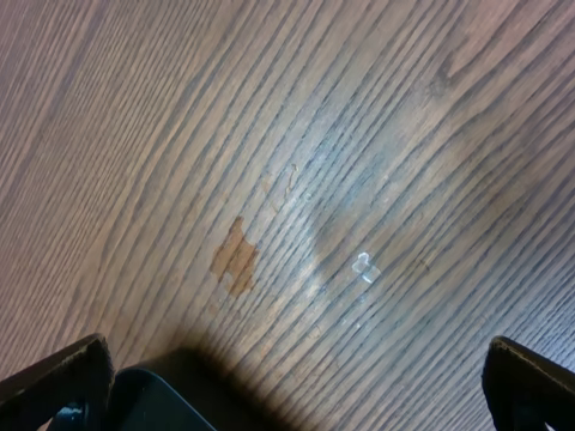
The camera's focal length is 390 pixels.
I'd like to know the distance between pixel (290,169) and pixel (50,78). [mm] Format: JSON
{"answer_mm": 183}
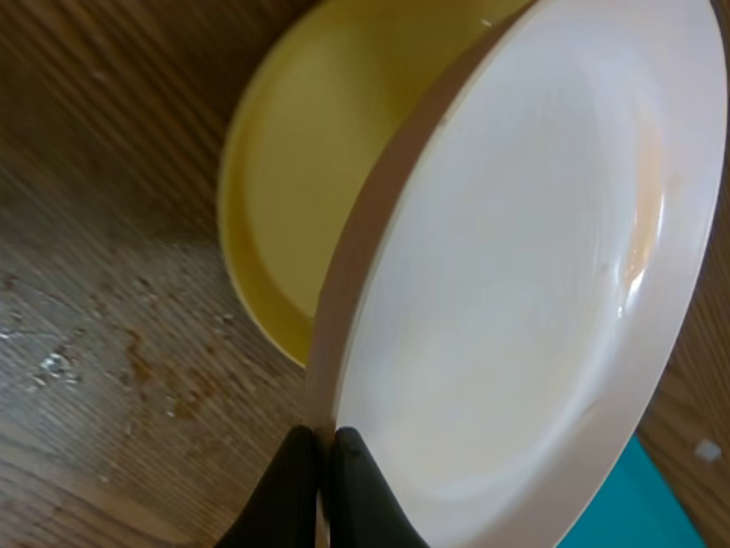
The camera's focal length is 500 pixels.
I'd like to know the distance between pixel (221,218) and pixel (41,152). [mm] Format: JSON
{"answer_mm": 71}
